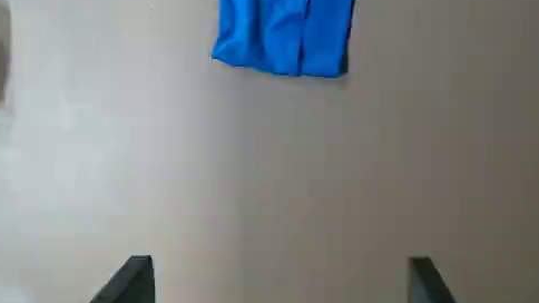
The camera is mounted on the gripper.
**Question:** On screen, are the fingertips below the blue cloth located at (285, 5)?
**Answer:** Yes.

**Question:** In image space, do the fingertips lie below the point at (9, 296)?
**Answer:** No.

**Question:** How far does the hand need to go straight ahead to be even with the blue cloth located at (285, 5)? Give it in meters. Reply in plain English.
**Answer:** Looking down the gripper's axis, the fingertips are behind the blue cloth located at (285, 5) by 0.415 meters.

